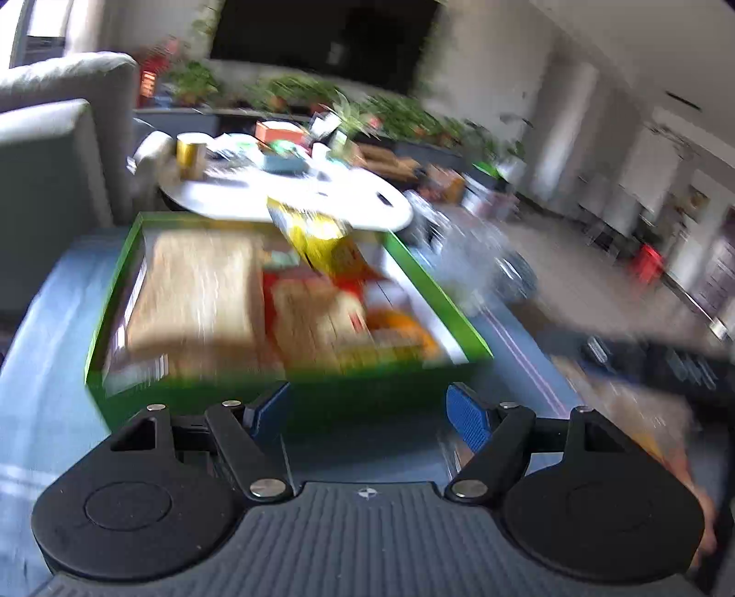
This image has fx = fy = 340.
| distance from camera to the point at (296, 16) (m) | 1.67 |
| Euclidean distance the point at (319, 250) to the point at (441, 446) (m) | 0.18 |
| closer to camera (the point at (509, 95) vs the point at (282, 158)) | point at (282, 158) |
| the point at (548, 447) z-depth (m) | 0.08 |
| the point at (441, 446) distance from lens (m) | 0.25 |
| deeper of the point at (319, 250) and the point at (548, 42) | point at (548, 42) |
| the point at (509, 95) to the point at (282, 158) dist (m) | 2.92 |
